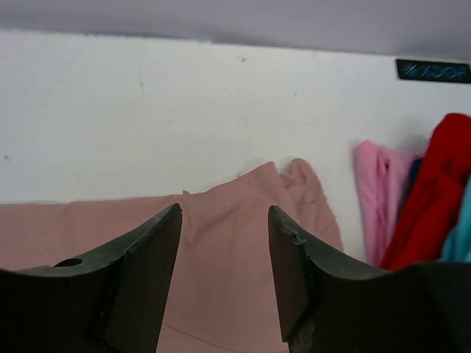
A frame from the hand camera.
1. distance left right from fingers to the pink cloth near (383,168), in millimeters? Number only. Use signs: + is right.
169
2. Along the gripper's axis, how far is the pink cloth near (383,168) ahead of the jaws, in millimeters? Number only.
130
